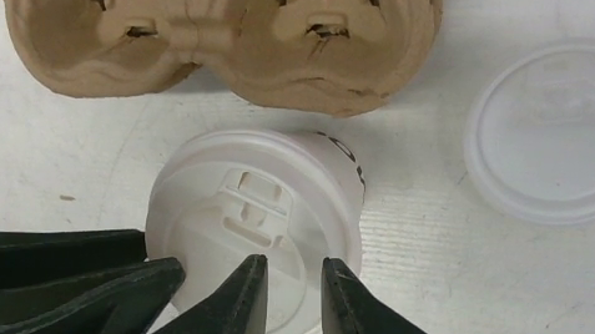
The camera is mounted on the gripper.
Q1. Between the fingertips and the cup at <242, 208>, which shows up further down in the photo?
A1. the fingertips

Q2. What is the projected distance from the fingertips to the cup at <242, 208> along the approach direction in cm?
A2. 3.1

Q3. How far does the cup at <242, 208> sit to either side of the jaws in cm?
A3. left by 1.8

